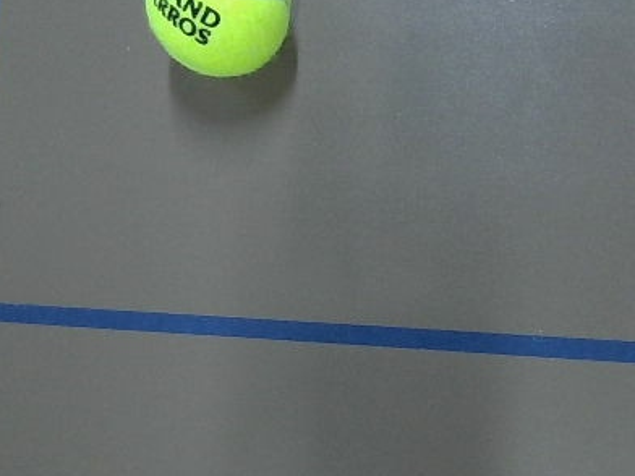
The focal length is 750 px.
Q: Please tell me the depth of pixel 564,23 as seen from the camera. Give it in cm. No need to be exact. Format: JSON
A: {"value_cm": 37}
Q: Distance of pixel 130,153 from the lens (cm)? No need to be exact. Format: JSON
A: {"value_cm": 41}
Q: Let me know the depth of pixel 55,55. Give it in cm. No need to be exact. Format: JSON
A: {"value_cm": 43}
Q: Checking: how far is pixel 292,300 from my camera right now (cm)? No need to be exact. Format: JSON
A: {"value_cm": 38}
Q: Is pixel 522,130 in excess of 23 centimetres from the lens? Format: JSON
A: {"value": true}
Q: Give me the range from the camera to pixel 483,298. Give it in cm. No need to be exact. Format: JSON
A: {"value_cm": 36}
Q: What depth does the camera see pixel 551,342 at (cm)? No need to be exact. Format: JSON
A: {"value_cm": 35}
